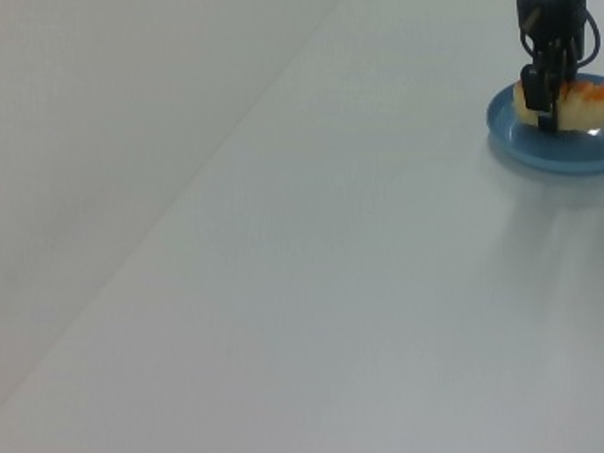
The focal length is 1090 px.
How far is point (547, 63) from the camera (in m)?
1.19
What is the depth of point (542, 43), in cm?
117.6
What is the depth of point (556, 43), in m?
1.19
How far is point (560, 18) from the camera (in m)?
1.15
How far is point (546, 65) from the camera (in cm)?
118.8
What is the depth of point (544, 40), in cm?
117.3
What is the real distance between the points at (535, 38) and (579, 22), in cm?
5.0
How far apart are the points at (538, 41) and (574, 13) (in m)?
0.05
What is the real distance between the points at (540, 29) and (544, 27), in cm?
0.4
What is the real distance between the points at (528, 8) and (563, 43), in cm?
7.8
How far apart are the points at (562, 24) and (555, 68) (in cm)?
6.2
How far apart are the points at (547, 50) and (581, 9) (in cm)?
5.6
